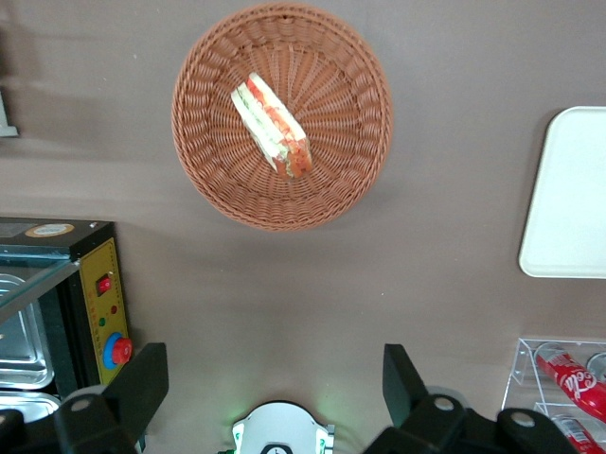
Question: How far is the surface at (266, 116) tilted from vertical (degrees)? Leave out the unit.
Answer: 42

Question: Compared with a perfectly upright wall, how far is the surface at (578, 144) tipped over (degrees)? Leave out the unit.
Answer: 90

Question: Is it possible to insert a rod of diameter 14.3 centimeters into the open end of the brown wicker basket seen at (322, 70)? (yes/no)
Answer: yes

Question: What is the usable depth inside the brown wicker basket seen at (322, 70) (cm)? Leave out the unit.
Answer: 4.6

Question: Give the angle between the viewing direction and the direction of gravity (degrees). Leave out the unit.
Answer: 19

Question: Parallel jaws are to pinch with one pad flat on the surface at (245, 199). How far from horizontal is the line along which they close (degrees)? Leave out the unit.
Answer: 32

